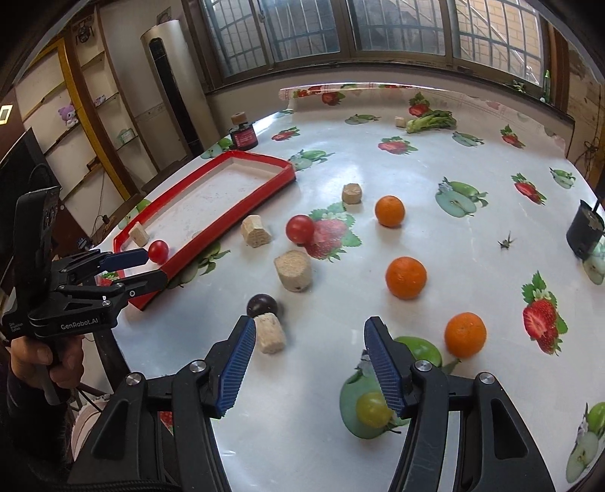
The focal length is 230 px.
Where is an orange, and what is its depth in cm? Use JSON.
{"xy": [406, 274], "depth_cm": 17.8}
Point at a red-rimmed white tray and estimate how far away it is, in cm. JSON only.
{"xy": [192, 214], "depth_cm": 34.6}
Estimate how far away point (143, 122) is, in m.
1.45
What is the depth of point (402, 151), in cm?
35.9
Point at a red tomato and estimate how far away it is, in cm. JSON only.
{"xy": [301, 226], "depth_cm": 24.2}
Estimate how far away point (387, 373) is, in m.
0.08
